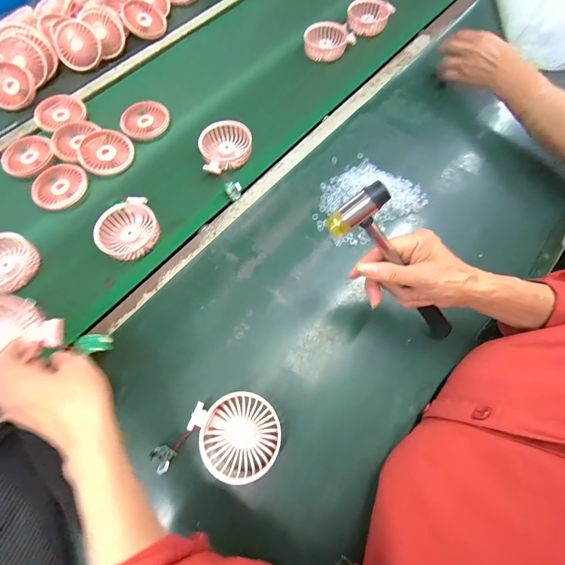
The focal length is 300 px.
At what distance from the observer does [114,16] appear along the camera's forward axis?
2.061 ft

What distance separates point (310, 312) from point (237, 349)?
0.369 feet

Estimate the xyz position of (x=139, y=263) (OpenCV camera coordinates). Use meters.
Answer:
(-0.223, -0.030, 0.465)

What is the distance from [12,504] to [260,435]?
253mm

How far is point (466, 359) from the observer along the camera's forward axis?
1.182 feet

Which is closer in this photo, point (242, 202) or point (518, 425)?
point (518, 425)

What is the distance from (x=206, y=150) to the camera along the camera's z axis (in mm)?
518

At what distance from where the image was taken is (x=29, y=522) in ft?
0.984

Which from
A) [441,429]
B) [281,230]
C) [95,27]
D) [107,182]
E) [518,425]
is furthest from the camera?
[95,27]

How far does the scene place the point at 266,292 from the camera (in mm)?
423

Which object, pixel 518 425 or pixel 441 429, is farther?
pixel 441 429

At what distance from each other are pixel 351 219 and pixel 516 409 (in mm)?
205

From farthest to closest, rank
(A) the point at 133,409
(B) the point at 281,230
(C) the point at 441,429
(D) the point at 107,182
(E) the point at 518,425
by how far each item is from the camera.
(D) the point at 107,182 → (B) the point at 281,230 → (A) the point at 133,409 → (C) the point at 441,429 → (E) the point at 518,425

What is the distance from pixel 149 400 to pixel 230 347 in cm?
11.8

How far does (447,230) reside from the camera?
2.389 feet

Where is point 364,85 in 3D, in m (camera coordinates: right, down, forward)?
(0.159, -0.384, 0.581)

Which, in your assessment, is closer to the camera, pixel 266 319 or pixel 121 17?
pixel 266 319

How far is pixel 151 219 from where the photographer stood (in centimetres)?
46.1

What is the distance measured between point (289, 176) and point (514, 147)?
438 mm

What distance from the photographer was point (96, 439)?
0.259m

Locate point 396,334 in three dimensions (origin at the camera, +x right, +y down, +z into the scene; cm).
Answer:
(16.2, 7.4, 42.3)

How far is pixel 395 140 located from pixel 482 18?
45.9 centimetres

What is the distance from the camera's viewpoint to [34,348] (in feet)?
1.058
